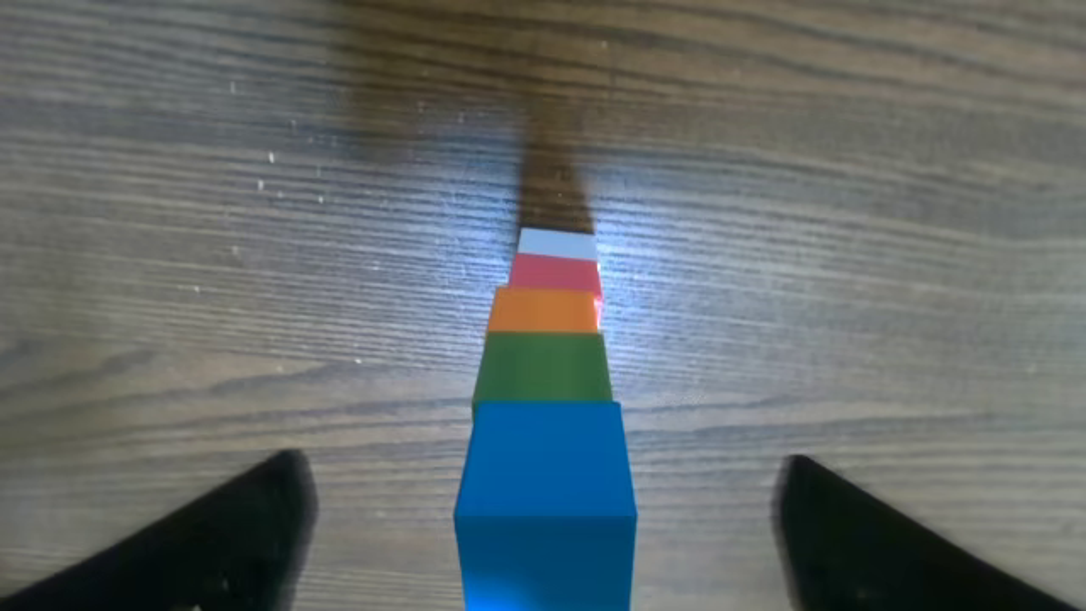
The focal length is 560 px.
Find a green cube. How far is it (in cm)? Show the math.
Pixel: (540, 365)
Endpoints: (478, 373), (607, 360)
Size in pixels = √((607 - 478)² + (373 - 360)²) = 130 px
Real size ≈ 2.9 cm
Distance from the camera = focal length · real size / size in pixels = 560 · 2.9 / 130 = 12.5 cm
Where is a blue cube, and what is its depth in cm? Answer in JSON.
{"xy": [537, 433], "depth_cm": 10.8}
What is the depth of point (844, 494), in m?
0.086
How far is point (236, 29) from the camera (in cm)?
16.7
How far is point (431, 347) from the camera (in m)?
0.216
